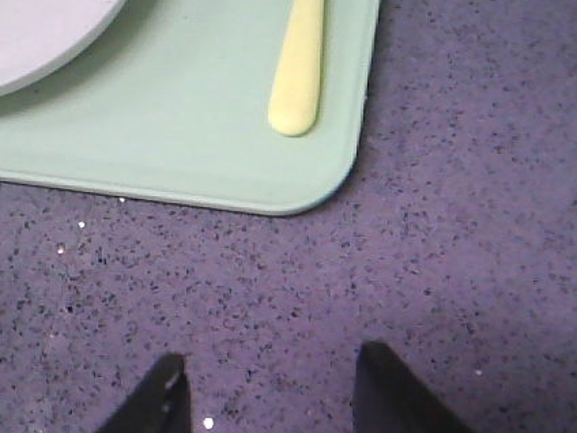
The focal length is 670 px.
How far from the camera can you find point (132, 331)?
0.277 meters

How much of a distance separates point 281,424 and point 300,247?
0.239ft

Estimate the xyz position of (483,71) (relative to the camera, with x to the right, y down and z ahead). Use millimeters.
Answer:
(91, -67, 316)

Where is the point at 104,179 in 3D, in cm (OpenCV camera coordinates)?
(-8.3, -1.7, 30.0)

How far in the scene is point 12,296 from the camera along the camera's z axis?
0.285 meters

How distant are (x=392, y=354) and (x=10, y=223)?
238 mm

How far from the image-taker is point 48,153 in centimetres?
30.9

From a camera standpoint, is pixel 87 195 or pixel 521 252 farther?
pixel 87 195

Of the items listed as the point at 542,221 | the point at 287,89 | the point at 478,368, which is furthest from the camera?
the point at 287,89

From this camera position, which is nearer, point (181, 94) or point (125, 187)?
point (125, 187)

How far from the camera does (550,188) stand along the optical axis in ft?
0.954

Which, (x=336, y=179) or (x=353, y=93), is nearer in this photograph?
(x=336, y=179)

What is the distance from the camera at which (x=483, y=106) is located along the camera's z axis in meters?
0.308

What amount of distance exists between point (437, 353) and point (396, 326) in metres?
0.019

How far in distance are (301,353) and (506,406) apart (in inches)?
3.15

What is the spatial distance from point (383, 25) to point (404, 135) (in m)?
0.062

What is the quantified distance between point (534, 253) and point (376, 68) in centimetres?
11.1

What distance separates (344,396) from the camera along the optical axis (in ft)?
0.860

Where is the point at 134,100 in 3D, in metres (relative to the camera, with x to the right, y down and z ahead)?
(-0.074, -0.056, 0.319)

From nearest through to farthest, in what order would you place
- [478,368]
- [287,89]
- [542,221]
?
1. [478,368]
2. [542,221]
3. [287,89]

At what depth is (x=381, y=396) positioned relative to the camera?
94 mm

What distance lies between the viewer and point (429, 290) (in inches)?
10.88

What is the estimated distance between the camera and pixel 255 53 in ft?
1.067
